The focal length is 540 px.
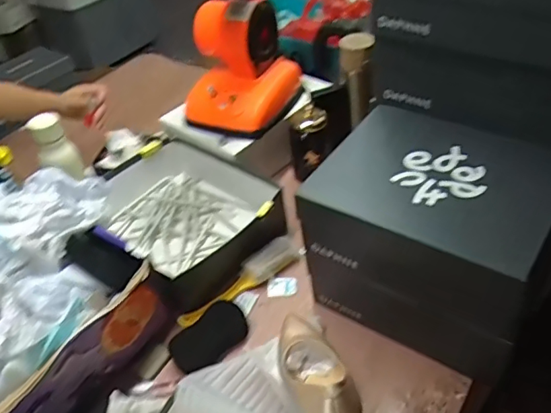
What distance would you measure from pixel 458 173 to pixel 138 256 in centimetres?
44.8

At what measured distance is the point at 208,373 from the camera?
725 mm

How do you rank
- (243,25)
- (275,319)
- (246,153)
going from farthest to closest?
1. (246,153)
2. (243,25)
3. (275,319)

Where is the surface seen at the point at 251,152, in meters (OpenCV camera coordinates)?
(-0.044, -0.102, 1.013)

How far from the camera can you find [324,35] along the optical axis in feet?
3.624

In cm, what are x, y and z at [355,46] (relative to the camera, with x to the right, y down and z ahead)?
(13.9, -27.8, 92.5)

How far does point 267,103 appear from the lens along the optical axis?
1.025 m

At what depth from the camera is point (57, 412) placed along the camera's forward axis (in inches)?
27.78

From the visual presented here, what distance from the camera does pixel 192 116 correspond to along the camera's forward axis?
1.033 meters

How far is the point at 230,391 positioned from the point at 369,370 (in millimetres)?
191

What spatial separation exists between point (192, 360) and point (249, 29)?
558 millimetres

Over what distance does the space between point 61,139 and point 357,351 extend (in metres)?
0.594

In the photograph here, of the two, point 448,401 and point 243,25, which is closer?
point 448,401

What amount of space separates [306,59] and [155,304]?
2.214 feet

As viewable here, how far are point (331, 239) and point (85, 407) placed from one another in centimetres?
46.9

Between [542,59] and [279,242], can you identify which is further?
[279,242]

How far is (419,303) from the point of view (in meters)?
0.709

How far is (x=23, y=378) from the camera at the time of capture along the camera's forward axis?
0.646 metres

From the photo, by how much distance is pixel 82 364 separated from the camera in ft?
2.308

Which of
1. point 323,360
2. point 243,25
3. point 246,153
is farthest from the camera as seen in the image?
point 246,153

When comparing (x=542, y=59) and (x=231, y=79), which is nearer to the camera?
(x=542, y=59)

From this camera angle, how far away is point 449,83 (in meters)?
0.760

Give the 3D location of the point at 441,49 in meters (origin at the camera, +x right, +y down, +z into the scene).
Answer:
(0.215, -0.204, 0.689)
